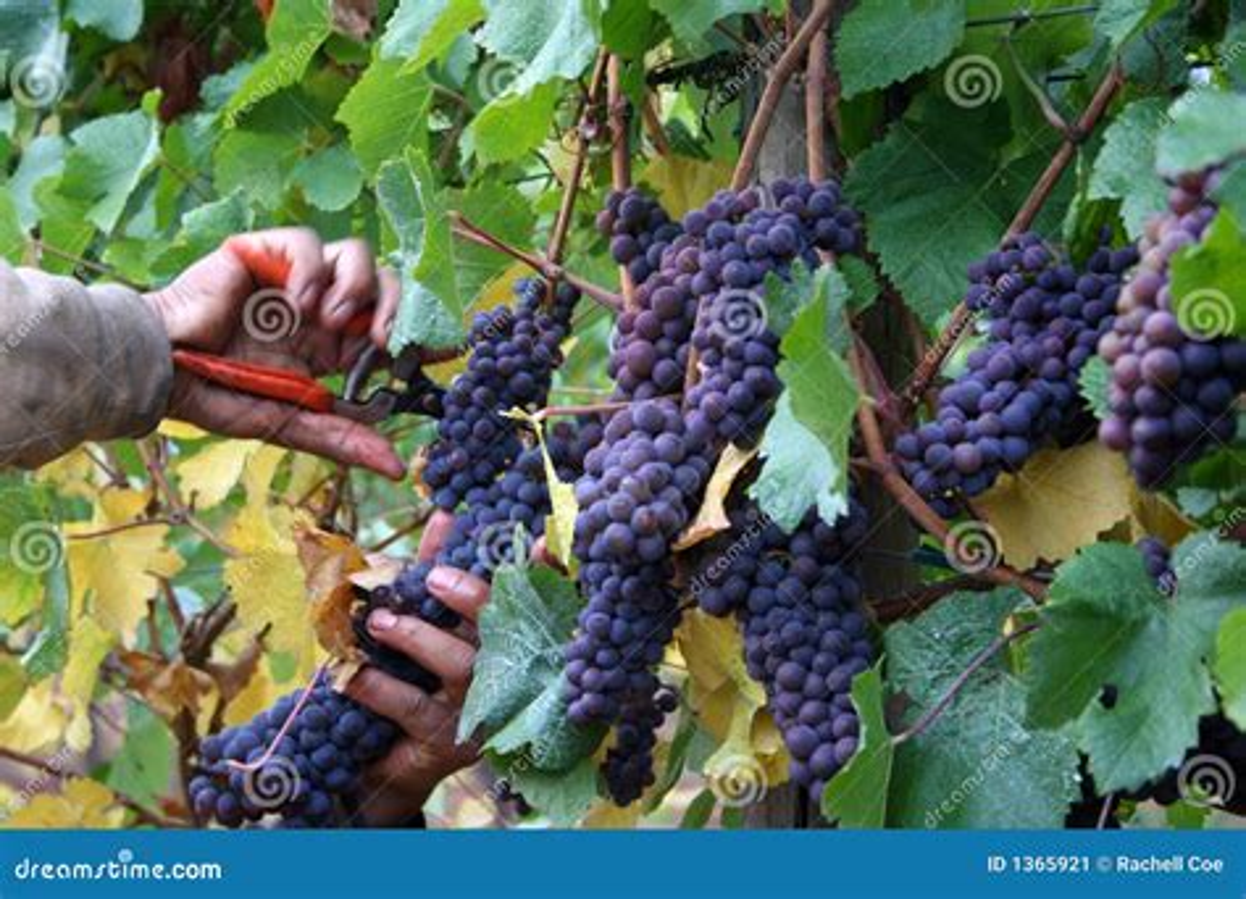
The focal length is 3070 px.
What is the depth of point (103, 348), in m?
1.819
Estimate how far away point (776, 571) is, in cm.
148.6
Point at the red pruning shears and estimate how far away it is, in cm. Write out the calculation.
Position in the image: (308, 385)
Opposite edges: (177, 348), (440, 406)
Span in the image = sqrt((440 - 177)^2 + (406 - 348)^2) = 269 px
Actual span ≈ 15.9 cm
Depth = focal length * actual span / span in the image = 3070 * 15.9 / 269 = 181.5 cm
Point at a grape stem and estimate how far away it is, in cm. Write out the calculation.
Position in the image: (1015, 230)
Opposite edges: (902, 411), (1118, 64)
Span in the image = sqrt((1118 - 902)^2 + (411 - 64)^2) = 409 px
Actual span ≈ 20.4 cm
Depth = focal length * actual span / span in the image = 3070 * 20.4 / 409 = 153.1 cm
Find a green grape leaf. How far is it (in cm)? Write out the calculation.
Position in the image: (810, 416)
Opposite edges: (789, 529), (829, 272)
Span in the image = sqrt((829 - 789)^2 + (529 - 272)^2) = 260 px
Actual span ≈ 11.9 cm
Depth = focal length * actual span / span in the image = 3070 * 11.9 / 260 = 140.5 cm
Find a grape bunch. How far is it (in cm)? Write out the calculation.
Position in the image: (797, 626)
Opposite edges: (753, 508), (821, 792)
Span in the image = sqrt((821 - 753)^2 + (792 - 508)^2) = 292 px
Actual span ≈ 14.1 cm
Depth = focal length * actual span / span in the image = 3070 * 14.1 / 292 = 148.2 cm
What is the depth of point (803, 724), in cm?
145.9
